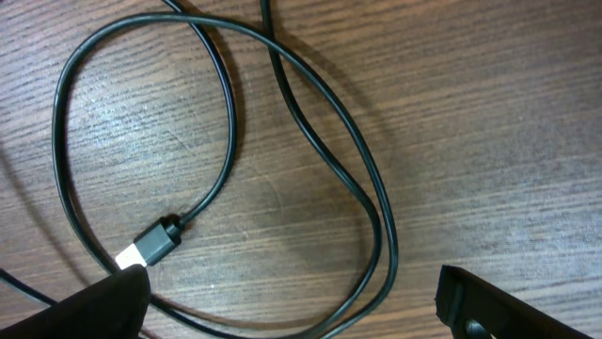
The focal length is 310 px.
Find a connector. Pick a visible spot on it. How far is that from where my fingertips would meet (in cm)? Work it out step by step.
Where the fingertips would meet: pixel (297, 281), depth ~ 9.5 cm
Connector: pixel (157, 240), depth ~ 13.4 cm
Forward = object depth - fingertip depth = 13.4 - 9.5 = 3.9 cm
Right of the fingertips ~ -6.2 cm
Down from the fingertips ~ -0.3 cm
Distance = sqrt(forward**2 + right**2 + down**2) = sqrt(3.9**2 + (-6.2)**2 + (-0.3)**2) = 7.3 cm
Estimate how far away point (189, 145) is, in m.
0.13
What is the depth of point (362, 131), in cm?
12.0
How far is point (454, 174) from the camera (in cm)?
12.1
